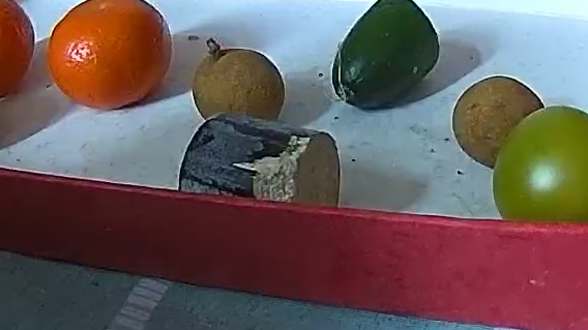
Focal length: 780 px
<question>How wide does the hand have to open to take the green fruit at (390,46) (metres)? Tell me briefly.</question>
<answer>Somewhere near 0.039 m.</answer>
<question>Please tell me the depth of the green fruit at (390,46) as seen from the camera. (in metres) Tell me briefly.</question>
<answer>Somewhere near 0.242 m.</answer>
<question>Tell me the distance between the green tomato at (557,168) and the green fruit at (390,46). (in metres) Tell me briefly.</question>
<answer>Close to 0.086 m.</answer>
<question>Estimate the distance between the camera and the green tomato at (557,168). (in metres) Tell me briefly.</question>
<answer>Its depth is about 0.180 m.</answer>
